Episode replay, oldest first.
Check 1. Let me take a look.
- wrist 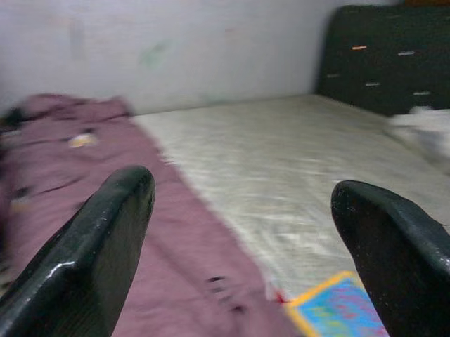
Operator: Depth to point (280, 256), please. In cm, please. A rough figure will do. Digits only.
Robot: 61
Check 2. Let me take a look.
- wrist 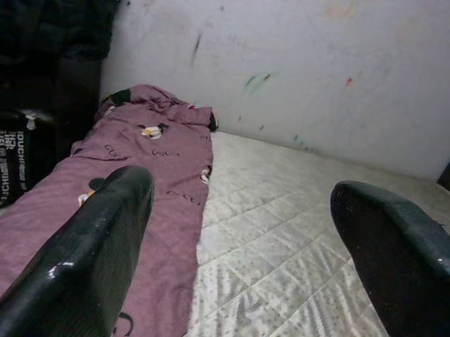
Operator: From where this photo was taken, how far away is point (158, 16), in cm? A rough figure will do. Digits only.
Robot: 117
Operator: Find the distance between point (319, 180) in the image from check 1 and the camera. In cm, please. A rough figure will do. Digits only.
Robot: 90
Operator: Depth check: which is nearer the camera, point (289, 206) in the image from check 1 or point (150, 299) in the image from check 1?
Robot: point (150, 299) in the image from check 1
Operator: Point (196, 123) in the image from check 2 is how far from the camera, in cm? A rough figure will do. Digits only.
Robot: 122
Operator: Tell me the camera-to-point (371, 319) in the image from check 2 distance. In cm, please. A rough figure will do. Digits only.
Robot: 58
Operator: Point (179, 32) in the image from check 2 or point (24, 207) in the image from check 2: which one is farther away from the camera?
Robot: point (179, 32) in the image from check 2
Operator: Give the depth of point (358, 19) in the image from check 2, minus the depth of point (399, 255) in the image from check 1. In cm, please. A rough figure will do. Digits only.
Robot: 114
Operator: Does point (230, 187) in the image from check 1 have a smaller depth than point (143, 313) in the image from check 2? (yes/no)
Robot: No
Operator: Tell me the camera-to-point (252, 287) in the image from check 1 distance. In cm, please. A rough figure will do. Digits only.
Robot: 50
